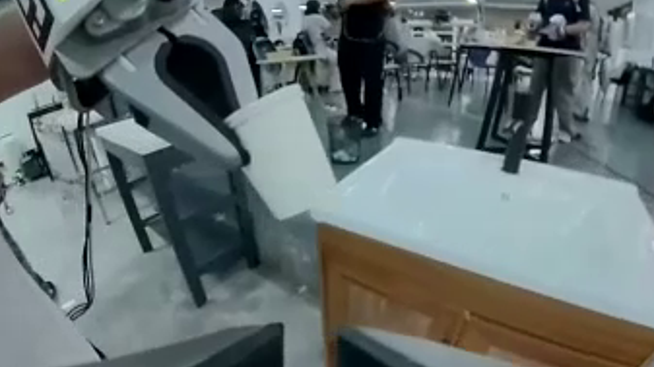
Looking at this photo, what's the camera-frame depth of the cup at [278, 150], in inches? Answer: It's about 8 inches away.
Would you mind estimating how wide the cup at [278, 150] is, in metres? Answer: roughly 0.06 metres
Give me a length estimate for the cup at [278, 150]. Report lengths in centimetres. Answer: Looks like 9 centimetres.
